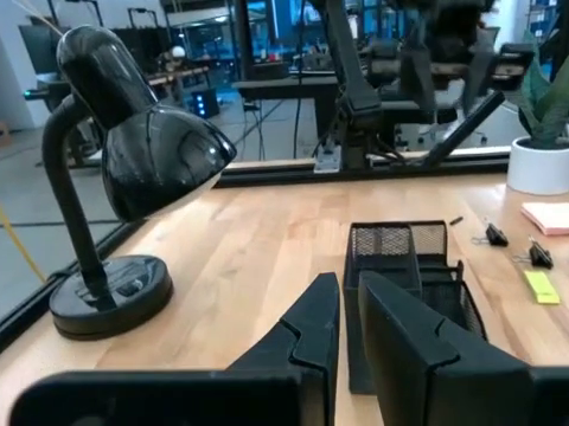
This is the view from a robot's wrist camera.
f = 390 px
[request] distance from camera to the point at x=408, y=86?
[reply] 44.3 cm
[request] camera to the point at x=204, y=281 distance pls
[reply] 47.8 cm
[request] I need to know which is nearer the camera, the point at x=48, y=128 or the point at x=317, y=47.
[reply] the point at x=48, y=128
